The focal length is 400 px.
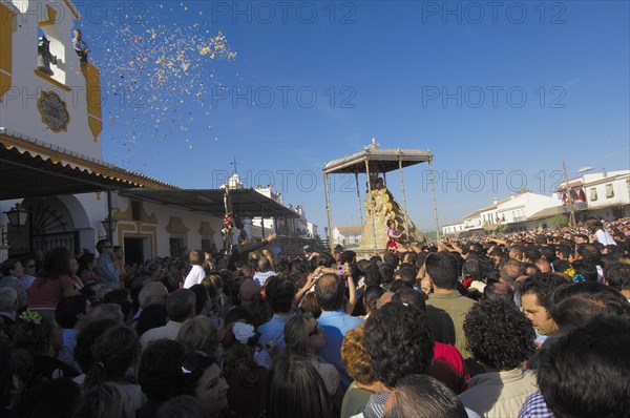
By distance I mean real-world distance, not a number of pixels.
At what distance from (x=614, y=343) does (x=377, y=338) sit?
3.26 feet

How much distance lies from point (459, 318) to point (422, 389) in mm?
1864

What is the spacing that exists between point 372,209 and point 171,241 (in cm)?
766

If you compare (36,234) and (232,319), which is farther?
(36,234)

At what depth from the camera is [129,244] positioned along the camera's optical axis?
13.2 m

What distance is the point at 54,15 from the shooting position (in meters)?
11.7

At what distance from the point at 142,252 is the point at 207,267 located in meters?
5.67

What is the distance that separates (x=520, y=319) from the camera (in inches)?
85.5

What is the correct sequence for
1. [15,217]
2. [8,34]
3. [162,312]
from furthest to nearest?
[8,34] → [15,217] → [162,312]

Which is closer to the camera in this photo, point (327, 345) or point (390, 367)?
point (390, 367)

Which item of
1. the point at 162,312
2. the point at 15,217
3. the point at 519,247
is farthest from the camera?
the point at 15,217

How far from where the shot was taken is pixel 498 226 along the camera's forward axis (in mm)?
60562

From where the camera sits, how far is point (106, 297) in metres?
4.14

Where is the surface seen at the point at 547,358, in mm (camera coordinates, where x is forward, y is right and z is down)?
(1217, 704, 453)

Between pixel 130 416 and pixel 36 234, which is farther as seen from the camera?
pixel 36 234

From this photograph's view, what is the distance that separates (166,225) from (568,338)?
48.6 ft

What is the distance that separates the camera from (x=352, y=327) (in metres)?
3.05

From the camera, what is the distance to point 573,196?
50.9 m

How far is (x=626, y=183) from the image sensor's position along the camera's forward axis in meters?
44.3

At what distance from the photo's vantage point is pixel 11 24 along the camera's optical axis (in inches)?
383

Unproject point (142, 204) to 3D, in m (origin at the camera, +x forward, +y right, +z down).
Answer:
(13.28, -5.71, -0.16)

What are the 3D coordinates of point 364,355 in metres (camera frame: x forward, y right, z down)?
(2.08, 0.26, 0.76)

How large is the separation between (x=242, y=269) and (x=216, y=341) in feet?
11.6
